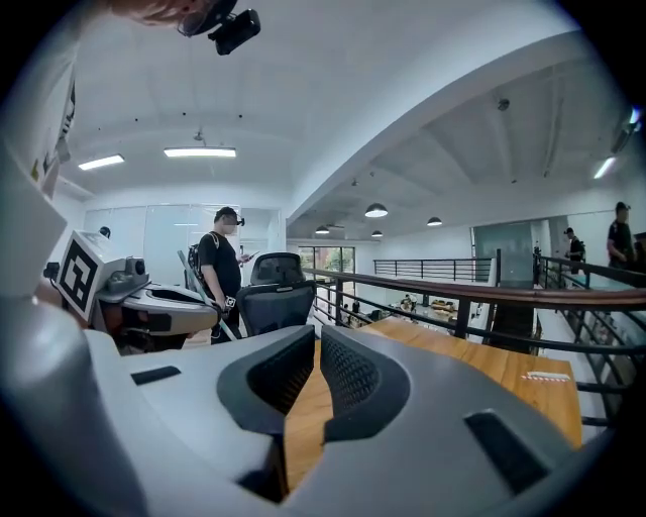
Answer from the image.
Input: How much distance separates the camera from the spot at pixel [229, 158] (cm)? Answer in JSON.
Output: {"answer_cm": 279.9}
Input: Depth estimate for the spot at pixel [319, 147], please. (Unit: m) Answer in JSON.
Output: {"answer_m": 2.046}
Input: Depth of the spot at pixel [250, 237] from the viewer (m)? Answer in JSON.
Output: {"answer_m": 3.632}
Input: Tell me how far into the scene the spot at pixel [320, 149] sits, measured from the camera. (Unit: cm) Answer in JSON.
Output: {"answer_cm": 201.4}
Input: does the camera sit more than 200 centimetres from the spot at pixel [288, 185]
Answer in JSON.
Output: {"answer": true}
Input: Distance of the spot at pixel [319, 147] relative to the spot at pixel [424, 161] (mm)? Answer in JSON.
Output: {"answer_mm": 3097}
